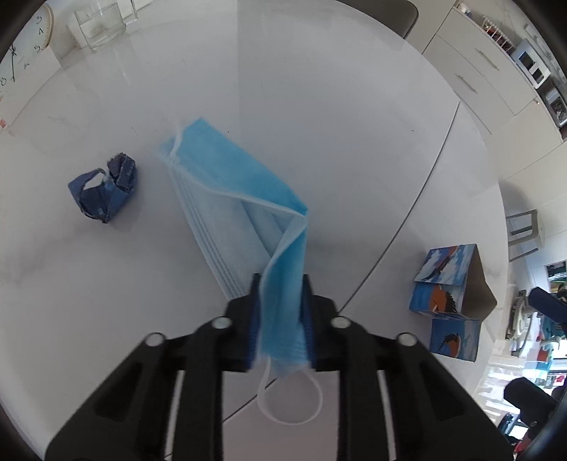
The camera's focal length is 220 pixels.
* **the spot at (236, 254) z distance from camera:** 13.0 cm
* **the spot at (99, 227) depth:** 12.5 cm
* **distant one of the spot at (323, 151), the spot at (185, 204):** The spot at (323, 151)
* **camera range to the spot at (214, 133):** 14.8 cm
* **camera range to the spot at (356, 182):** 15.5 cm
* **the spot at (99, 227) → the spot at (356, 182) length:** 20.5 cm
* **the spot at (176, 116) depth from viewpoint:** 15.5 cm
